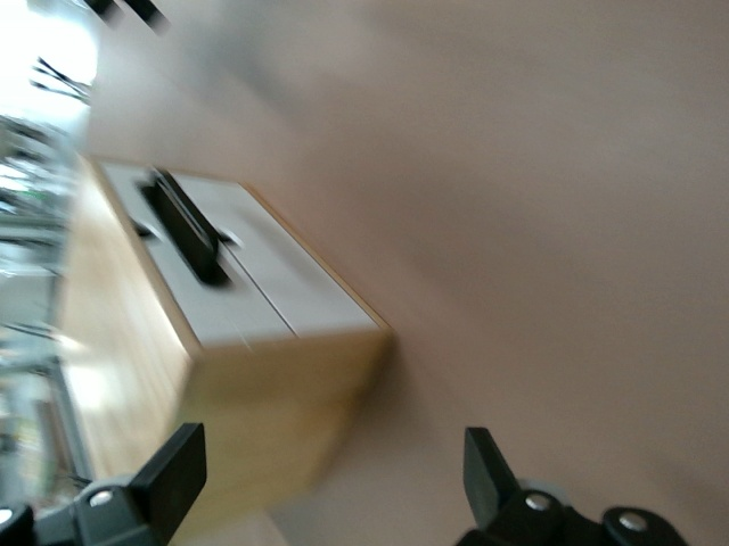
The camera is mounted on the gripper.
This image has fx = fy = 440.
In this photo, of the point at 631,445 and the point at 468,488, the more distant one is the point at 631,445.
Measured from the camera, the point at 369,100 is forty-two centimetres away.
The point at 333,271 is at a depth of forty-six centimetres.
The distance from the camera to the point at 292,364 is thirty-five centimetres.
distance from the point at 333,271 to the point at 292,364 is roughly thirteen centimetres
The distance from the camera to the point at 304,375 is thirty-seven centimetres.
